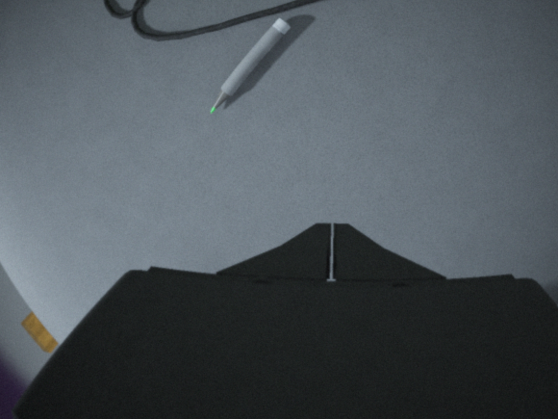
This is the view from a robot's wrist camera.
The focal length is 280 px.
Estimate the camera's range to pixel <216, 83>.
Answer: 22.6 cm
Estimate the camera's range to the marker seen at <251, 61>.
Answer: 20.1 cm
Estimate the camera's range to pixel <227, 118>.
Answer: 23.8 cm
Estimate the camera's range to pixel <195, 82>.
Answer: 22.9 cm
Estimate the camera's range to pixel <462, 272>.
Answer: 25.5 cm
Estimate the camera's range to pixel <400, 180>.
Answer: 22.9 cm
